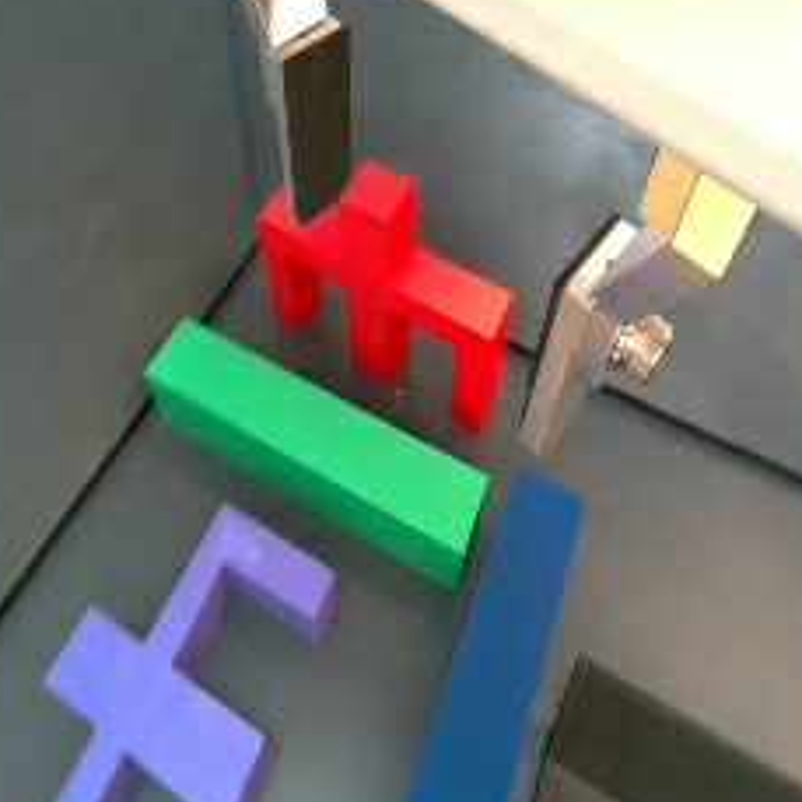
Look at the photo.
The longest visible dimension of the green bar at (x=401, y=495) is 197mm.
The photo places the blue bar at (x=467, y=775) at a depth of 222mm.
